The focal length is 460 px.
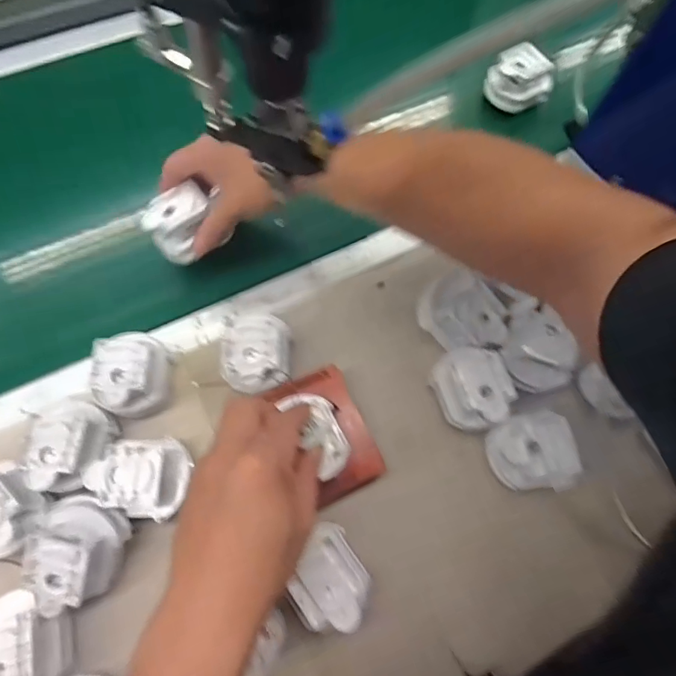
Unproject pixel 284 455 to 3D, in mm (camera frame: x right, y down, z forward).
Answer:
(-31, 67, 266)

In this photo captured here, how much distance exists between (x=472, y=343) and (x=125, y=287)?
786mm

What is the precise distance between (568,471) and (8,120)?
85.7 cm

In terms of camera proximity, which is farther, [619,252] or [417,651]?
[417,651]

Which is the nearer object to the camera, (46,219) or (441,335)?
(441,335)

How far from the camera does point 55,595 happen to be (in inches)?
12.62

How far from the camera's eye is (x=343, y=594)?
1.056 feet

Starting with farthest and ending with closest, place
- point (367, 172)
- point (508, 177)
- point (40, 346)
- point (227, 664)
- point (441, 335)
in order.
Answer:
point (40, 346) > point (441, 335) > point (367, 172) > point (508, 177) > point (227, 664)

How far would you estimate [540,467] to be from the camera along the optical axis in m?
0.359

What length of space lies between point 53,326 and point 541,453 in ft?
3.077

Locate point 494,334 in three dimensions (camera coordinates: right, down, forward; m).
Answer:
(0.138, -0.003, 0.408)

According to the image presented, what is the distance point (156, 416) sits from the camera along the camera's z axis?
0.401m

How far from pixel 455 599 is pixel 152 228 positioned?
0.403m

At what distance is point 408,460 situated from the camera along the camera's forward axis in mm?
411

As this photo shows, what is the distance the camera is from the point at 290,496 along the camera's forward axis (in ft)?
0.856

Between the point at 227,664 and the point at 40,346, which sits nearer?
the point at 227,664

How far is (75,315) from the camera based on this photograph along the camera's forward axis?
3.065ft

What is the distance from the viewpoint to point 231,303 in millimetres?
451

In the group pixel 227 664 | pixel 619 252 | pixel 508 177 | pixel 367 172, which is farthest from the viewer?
pixel 367 172

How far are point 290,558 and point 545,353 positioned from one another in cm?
26.5

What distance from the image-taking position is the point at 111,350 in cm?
38.3

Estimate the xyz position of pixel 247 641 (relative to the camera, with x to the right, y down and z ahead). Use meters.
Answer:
(-0.045, 0.151, 0.230)

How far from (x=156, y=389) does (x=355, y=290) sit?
0.207m
